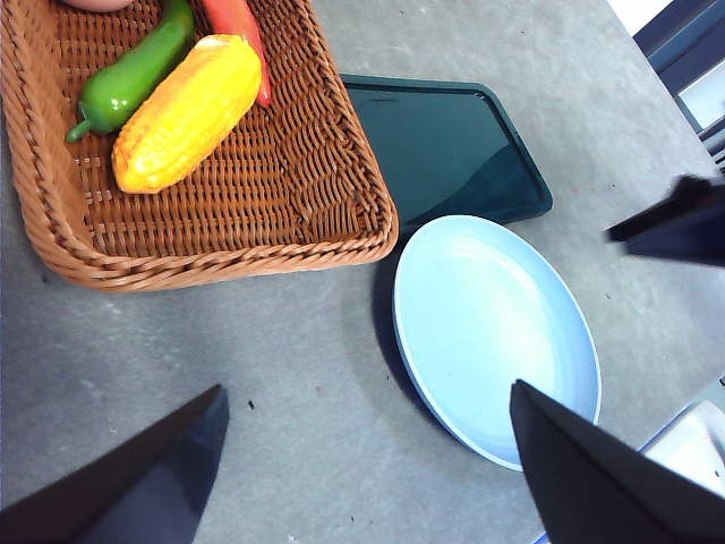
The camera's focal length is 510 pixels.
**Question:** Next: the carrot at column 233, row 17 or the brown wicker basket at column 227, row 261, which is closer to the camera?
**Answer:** The brown wicker basket.

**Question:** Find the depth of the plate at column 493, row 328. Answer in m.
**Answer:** Approximately 0.415 m.

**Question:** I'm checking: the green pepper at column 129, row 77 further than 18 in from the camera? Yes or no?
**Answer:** No.

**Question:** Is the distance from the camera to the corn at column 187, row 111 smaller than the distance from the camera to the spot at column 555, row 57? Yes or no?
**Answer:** Yes.

